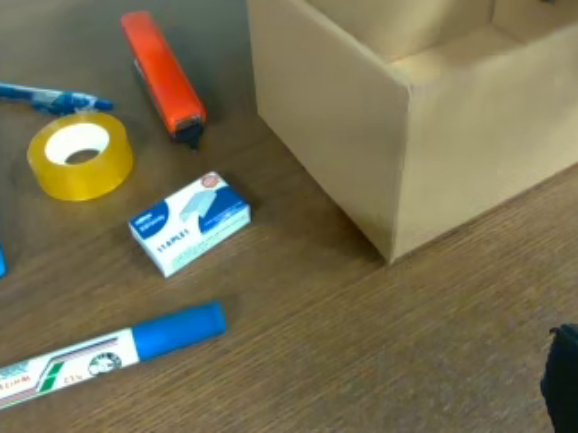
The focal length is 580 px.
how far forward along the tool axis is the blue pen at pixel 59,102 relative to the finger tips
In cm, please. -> 27.1 cm
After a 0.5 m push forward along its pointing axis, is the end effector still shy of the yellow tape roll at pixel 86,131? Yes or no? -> no
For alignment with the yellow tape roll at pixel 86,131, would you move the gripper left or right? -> left
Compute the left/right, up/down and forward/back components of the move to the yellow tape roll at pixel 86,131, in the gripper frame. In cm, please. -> 10.4 cm left; 6.4 cm down; 23.0 cm forward
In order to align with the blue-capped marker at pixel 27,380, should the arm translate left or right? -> left
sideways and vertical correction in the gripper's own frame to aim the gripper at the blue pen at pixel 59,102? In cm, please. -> 13.3 cm left; 6.3 cm down
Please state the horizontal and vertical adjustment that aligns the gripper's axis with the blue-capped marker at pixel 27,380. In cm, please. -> 9.6 cm left; 11.1 cm down
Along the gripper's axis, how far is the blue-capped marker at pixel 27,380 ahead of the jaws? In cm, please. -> 9.4 cm
